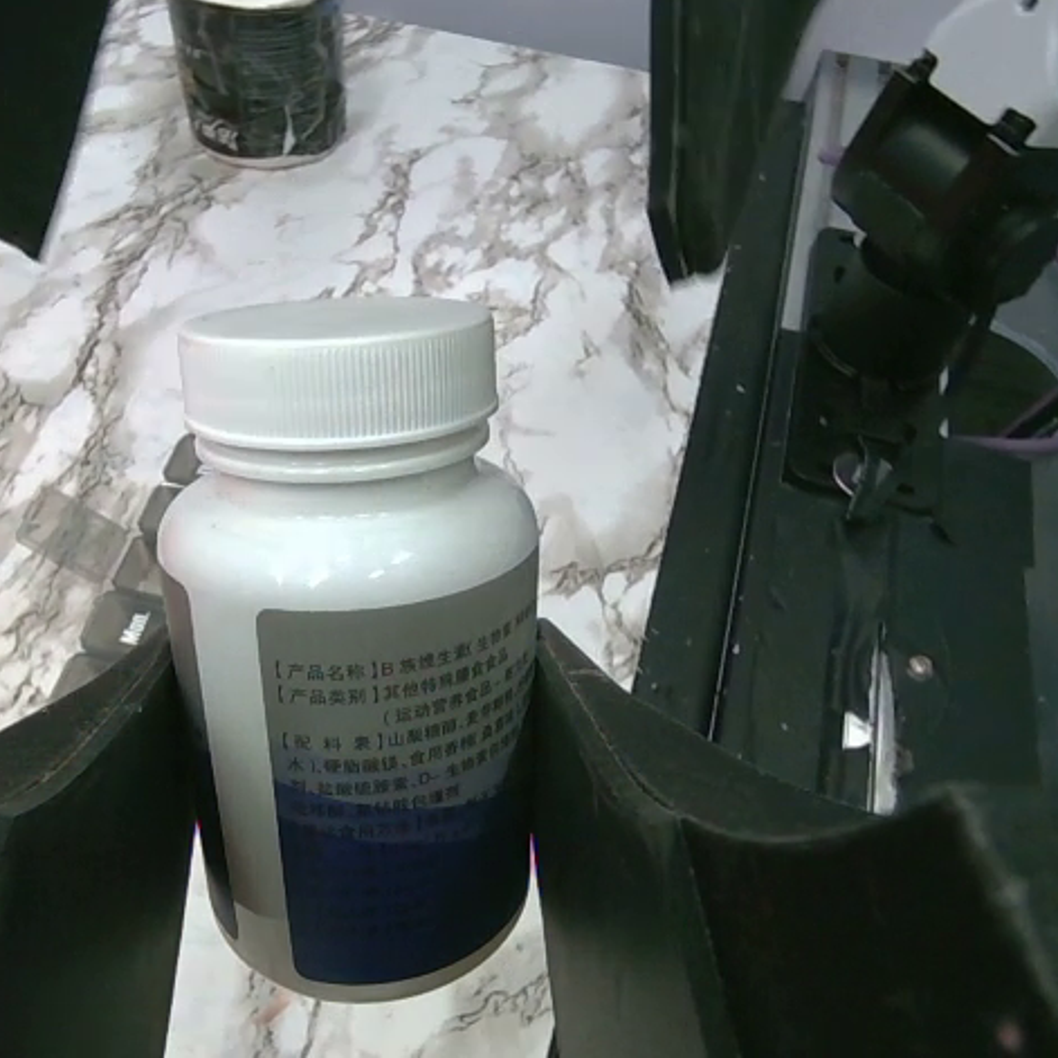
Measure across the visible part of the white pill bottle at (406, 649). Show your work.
Actual size ≈ 4.6 cm
Opposite edges: (174, 649), (535, 649)
Size in pixels = 535 - 174 = 361 px
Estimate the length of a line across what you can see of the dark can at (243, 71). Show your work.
Actual size ≈ 9.7 cm
Opposite edges: (178, 71), (342, 71)
Size in pixels = 342 - 178 = 164 px
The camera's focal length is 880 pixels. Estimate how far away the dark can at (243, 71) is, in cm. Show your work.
Depth = focal length × actual size / size in pixels = 880 × 9.7 / 164 = 52.0 cm
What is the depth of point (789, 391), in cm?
45.6
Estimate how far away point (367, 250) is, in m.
0.511
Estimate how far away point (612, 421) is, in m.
0.443
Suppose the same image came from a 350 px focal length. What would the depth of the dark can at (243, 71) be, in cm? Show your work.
Depth = focal length × actual size / size in pixels = 350 × 9.7 / 164 = 20.7 cm
